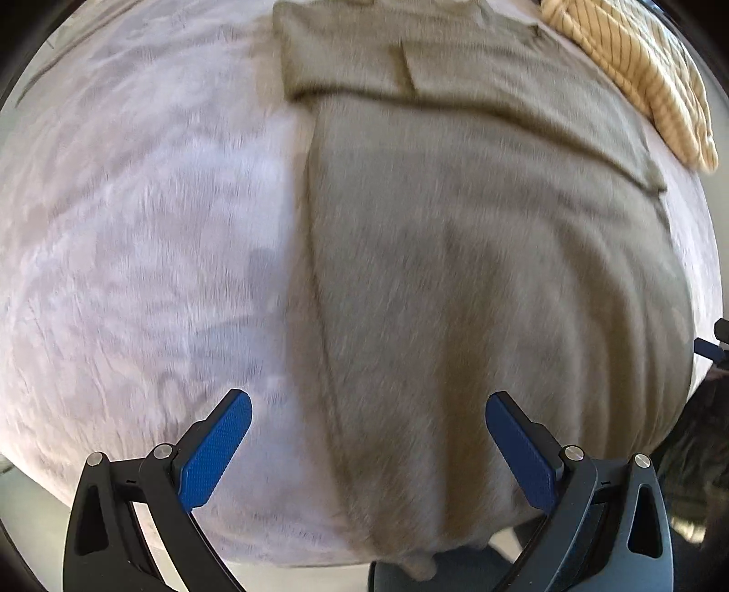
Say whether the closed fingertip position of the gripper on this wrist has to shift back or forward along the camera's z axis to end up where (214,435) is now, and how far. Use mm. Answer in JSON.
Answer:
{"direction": "back", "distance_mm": 56}

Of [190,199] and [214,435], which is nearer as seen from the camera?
[214,435]

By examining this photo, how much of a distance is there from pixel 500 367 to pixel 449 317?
4.3cm

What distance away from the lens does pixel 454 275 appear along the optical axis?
0.484 feet

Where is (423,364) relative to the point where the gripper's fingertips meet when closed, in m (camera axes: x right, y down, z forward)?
(0.030, -0.005, 0.009)

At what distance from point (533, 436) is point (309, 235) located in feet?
0.46

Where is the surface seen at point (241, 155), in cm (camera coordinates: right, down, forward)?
(-8.1, -9.7, 14.8)

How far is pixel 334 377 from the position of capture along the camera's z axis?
0.14 m

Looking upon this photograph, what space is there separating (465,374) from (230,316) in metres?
0.14

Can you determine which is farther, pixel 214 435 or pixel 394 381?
pixel 394 381

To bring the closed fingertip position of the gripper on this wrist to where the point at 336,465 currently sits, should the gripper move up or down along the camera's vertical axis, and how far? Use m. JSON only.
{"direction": "down", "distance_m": 0.054}

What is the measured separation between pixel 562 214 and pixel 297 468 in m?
0.25

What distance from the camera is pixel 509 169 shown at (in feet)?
0.53

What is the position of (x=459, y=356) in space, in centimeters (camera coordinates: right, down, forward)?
(5.0, 2.7, 14.1)

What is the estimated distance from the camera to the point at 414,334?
14.2 centimetres

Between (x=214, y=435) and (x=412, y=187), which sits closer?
(x=214, y=435)

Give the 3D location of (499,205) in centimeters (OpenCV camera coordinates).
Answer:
(8.6, -6.6, 15.7)

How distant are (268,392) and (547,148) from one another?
273 millimetres

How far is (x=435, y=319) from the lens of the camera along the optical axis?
14.3 cm

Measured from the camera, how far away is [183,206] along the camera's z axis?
0.14 metres

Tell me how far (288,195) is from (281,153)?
0.105 ft

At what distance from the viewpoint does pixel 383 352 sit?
140mm

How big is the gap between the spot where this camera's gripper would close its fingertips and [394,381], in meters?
0.02

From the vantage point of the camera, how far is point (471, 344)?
0.14m

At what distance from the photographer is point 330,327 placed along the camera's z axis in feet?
0.47
